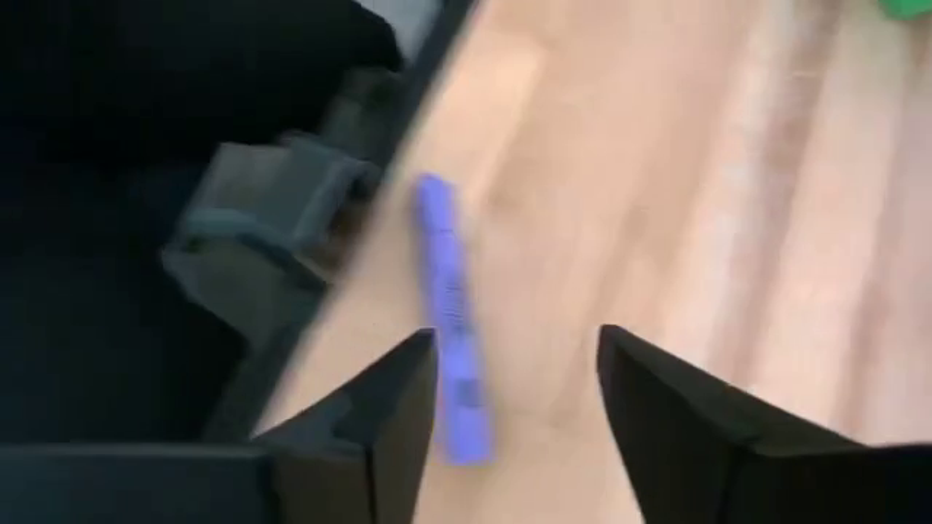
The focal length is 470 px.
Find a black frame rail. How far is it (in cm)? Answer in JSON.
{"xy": [421, 90], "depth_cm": 22.4}
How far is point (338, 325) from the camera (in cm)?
19.4
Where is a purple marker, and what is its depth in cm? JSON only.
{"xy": [447, 328], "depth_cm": 18.2}
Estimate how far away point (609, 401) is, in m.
0.096
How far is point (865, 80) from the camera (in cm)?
23.6
